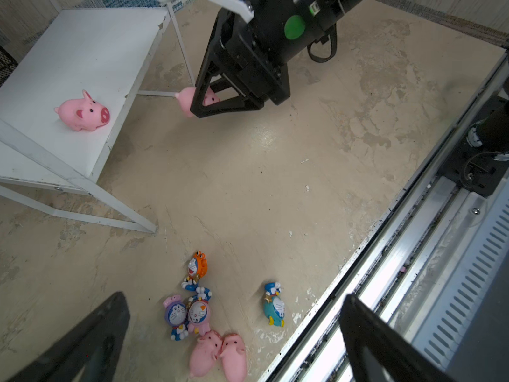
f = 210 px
Query: Point to any blue-hood figurine, then give the depth in millimeters. (Use "null" if it's out of view.)
Result: 274,306, 276 millimetres
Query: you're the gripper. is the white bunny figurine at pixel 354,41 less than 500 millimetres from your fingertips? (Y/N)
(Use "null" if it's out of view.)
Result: null
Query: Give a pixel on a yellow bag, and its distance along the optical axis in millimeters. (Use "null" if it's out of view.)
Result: null
